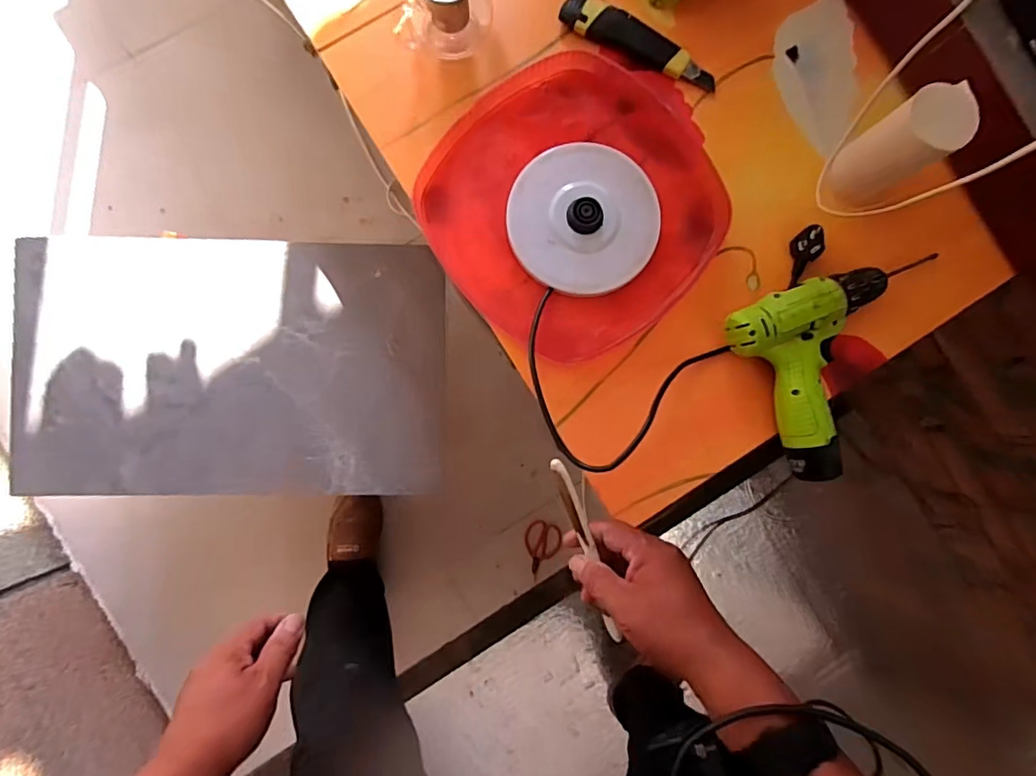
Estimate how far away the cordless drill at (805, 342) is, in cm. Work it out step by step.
Edge pixels: (929, 255), (829, 480)
Real size: about 25.5 cm
Size in the image = sqrt((929 - 829)^2 + (480 - 255)^2) = 246 px
Focal length: about 530 px
Depth = focal length * real size / size in the image = 530 * 25.5 / 246 = 54.9 cm
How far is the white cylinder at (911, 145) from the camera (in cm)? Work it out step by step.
Edge pixels: (833, 199), (973, 94)
Real size: about 17.0 cm
Size in the image = sqrt((973 - 833)^2 + (199 - 94)^2) = 175 px
Depth = focal length * real size / size in the image = 530 * 17.0 / 175 = 51.5 cm
